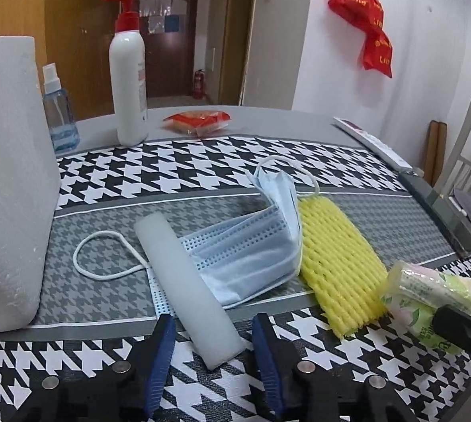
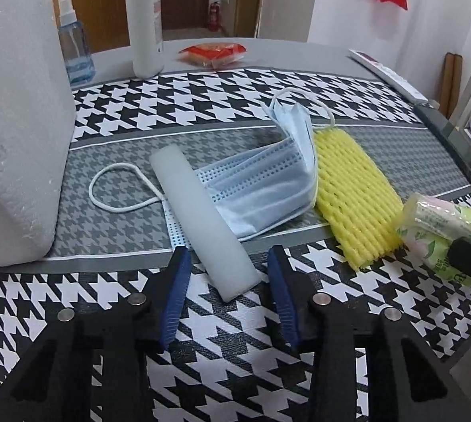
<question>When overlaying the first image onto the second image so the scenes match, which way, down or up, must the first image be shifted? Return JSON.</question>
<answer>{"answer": "up"}</answer>
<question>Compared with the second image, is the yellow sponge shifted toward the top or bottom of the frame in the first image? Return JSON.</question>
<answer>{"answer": "bottom"}</answer>
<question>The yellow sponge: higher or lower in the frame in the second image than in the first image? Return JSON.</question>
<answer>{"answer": "higher"}</answer>
